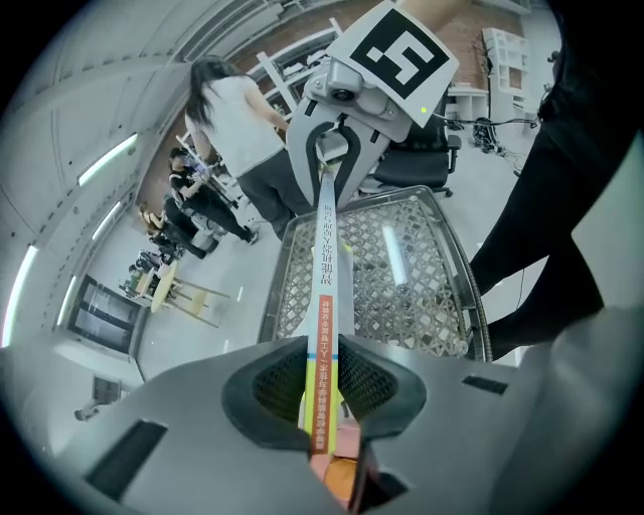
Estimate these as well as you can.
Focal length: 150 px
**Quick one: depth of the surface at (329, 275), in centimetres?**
11.3

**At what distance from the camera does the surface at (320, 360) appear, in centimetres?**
8.2

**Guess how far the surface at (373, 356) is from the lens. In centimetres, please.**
6.6

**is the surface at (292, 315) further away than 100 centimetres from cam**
No

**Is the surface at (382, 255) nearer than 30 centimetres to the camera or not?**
No

